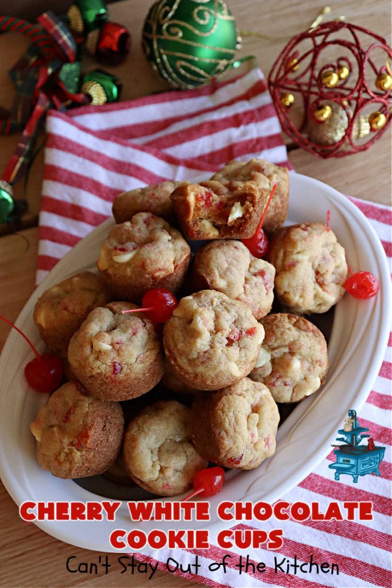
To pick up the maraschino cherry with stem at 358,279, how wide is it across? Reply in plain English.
Best guess: 1.6 cm.
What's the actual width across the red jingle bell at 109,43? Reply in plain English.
I'd put it at 2.7 cm.
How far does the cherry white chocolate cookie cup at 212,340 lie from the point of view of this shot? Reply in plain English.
The cherry white chocolate cookie cup at 212,340 sits about 39.7 cm away.
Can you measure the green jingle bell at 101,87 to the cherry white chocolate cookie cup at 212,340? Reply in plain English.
Best guess: 20.8 cm.
